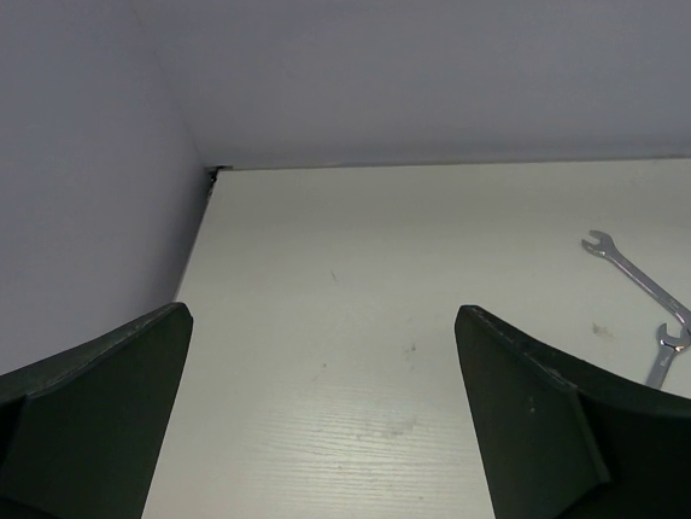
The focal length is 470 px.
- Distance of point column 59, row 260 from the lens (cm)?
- Roughly 43.0 cm from the viewpoint.
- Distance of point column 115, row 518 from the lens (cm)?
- Roughly 10.1 cm from the viewpoint.
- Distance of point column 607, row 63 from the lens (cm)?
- Roughly 54.7 cm from the viewpoint.
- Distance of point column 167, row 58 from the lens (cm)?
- Roughly 59.1 cm from the viewpoint.
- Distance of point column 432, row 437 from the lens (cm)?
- Roughly 44.1 cm from the viewpoint.
